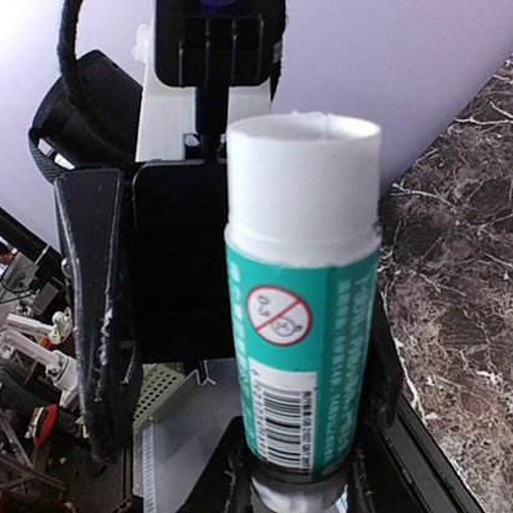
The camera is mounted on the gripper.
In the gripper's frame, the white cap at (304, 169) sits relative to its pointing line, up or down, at 7.0 cm up.
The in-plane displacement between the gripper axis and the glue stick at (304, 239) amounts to 0.1 cm to the right and 6.1 cm up.
